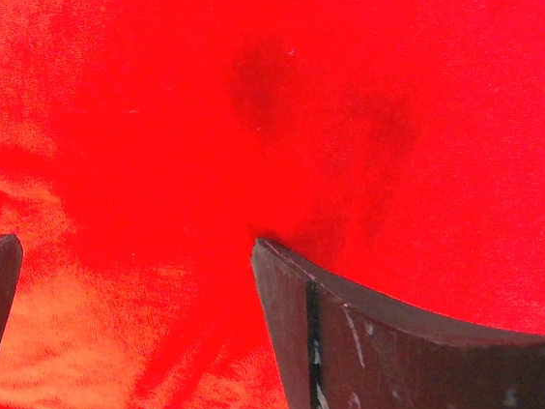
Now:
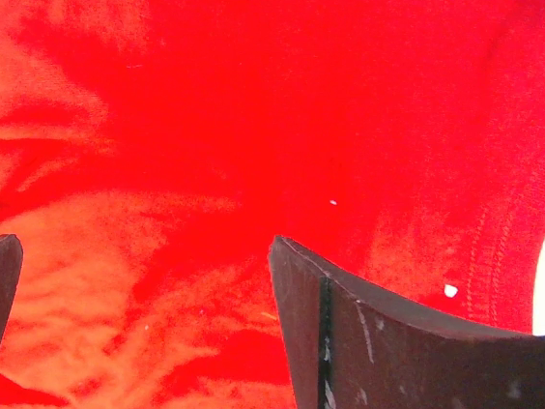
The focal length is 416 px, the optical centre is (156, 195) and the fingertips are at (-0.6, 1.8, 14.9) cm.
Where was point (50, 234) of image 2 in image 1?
[35, 320]
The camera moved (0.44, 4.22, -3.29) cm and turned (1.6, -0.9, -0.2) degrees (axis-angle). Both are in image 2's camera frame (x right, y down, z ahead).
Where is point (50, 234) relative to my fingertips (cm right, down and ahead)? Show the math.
Same point in image 1: (35, 320)
Lens distortion: small
Without the rotation = (35, 320) rotated by (-1.6, 0.9, 0.2) degrees = (41, 332)
Shift in y = 332 − 234 = 98 px
Pixels from centre = 332 − 195 = 137 px
Depth = (focal length × move down − pixels from centre × move ahead) / shift = (416 × 4.22 − 137 × (-3.29)) / 98 = (1755.52 − (-450.73)) / 98 = 2206.25 / 98 = 22.5 cm
Right of the camera = (x − centre x) × depth / focal length = (50 − 156) × 22.5 / 416 = -5.7 cm
Down from the camera = (y − centre y) × depth / focal length = (234 − 195) × 22.5 / 416 = 2.1 cm
Offset = (right, down, depth) − fingertips = (-5.7, 2.1, 22.5) − (-0.6, 1.8, 14.9) = (-5.1, 0.3, 7.6) cm
Is that point where the fingertips would close? no
